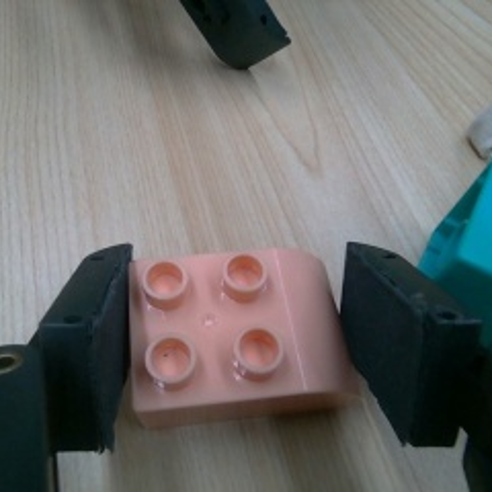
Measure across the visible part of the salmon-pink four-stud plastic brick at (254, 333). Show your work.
Physical span ≈ 4.0 cm
Endpoints: (129, 344), (340, 327)
Span in pixels = √((340 - 129)² + (344 - 327)²) = 212 px
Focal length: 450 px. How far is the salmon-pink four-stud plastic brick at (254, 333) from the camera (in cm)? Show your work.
Distance from the camera = focal length × physical span / span in pixels = 450 × 4.0 / 212 = 8.5 cm
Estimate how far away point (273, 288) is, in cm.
8.6
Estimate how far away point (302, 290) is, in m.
0.087
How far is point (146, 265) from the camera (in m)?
0.088
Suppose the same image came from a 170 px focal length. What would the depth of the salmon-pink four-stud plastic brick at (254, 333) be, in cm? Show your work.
Distance from the camera = focal length × physical span / span in pixels = 170 × 4.0 / 212 = 3.2 cm
